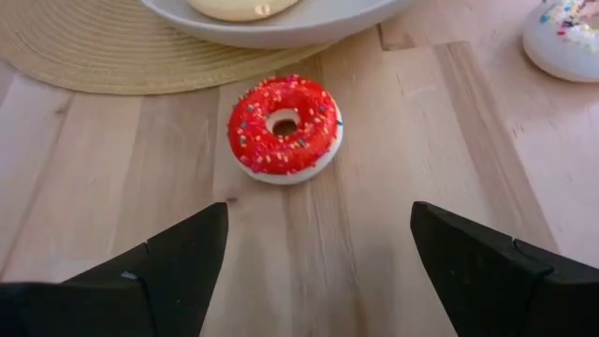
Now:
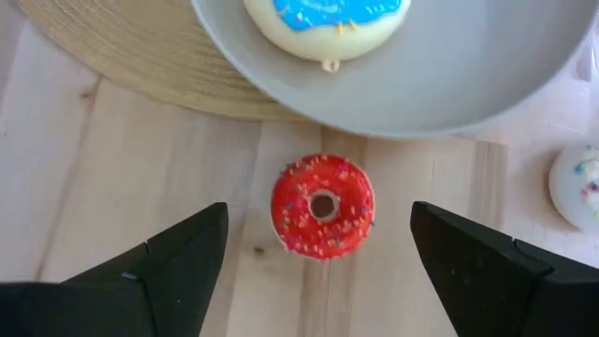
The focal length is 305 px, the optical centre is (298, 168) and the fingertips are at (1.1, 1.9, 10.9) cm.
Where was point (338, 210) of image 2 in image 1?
[298, 122]
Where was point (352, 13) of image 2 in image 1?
out of view
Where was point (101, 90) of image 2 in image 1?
[73, 103]
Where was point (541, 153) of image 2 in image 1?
[508, 38]
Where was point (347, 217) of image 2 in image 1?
[307, 120]
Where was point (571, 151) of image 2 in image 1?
[531, 14]
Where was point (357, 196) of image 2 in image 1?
[312, 99]
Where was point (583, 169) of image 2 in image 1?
[549, 17]
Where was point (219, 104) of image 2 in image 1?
[179, 83]
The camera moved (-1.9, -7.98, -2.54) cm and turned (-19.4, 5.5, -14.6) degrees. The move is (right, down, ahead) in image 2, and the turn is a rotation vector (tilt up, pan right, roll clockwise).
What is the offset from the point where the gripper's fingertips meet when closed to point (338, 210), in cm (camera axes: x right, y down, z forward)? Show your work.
Match in image 1: (298, 122)
Lens distortion: small
With the camera's turn undone = (298, 122) rotated by (19.4, -5.5, 14.6) degrees = (294, 5)
Disparity in y = 5 - 210 = -205 px
Pixels from centre = 5 - 168 = -163 px
Depth = (focal length * move down - pixels from centre * move ahead) / disparity = (305 * (-7.98) - (-163) * (-2.54)) / (-205) = (-2433.9 - 414.02) / (-205) = -2847.92 / (-205) = 13.9 cm
Right of the camera = (x - centre x) * depth / focal length = (338 - 298) * 13.9 / 305 = 1.8 cm
Down from the camera = (y - centre y) * depth / focal length = (210 - 168) * 13.9 / 305 = 1.9 cm
From the fingertips = (right, down, depth) - fingertips = (1.8, 1.9, 13.9) - (1.1, 1.9, 10.9) = (0.7, 0.0, 3.0) cm
Between the fingers? no
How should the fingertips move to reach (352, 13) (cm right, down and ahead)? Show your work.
Match in image 1: out of view, so can't triangulate
Estimated depth ≈ 12.6 cm
Right of the camera = (x - centre x) * depth / focal length = (352 - 298) * 12.6 / 305 = 2.2 cm
Down from the camera = (y - centre y) * depth / focal length = (13 - 168) * 12.6 / 305 = -6.4 cm
From the fingertips = (right, down, depth) - fingertips = (2.2, -6.4, 12.6) - (1.1, 1.9, 10.9) = (1.1, -8.3, 1.7) cm
Between the fingers? no
